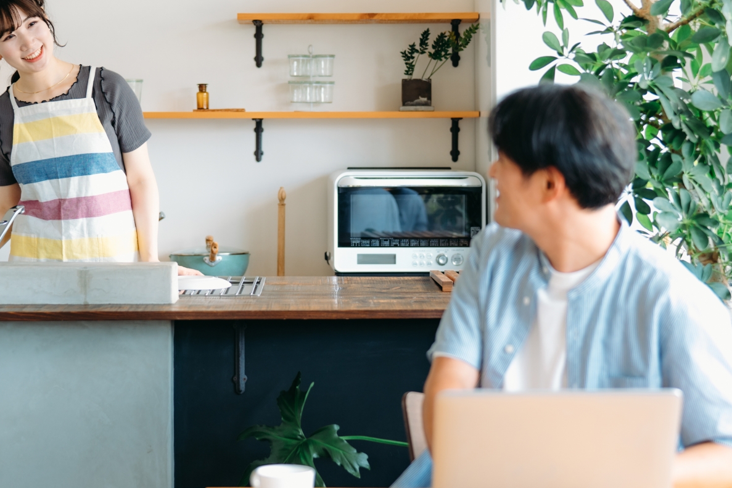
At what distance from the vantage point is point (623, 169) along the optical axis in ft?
4.04

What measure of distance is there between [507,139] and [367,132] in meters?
2.80

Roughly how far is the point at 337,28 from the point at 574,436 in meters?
3.16

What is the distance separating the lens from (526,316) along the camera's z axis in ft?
4.31

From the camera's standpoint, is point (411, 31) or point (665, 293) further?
point (411, 31)

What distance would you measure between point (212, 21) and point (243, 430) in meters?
2.22

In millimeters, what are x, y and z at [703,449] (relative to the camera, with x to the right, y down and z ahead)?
(438, 266, 1218)

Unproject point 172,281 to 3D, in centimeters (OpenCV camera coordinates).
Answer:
(-47, 9, 218)

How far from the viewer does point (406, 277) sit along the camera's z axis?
9.46 feet

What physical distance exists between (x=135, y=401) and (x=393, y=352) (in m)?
0.65

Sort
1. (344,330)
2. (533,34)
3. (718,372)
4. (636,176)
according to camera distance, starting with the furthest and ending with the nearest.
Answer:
(533,34), (344,330), (636,176), (718,372)

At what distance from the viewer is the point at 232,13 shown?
3.88 m

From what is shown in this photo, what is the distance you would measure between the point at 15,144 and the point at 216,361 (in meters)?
0.79

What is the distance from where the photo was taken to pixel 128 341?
218 cm

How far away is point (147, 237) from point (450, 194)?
1490 millimetres

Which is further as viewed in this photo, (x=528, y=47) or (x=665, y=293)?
(x=528, y=47)

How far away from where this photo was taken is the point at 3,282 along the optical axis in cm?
214

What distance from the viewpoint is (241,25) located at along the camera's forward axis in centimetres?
390

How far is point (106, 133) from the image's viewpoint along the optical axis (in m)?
2.33

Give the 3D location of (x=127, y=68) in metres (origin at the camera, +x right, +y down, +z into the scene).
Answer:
(-1.06, -0.77, 3.90)

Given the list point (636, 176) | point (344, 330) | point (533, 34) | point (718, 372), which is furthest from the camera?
point (533, 34)

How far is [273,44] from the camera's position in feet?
12.8
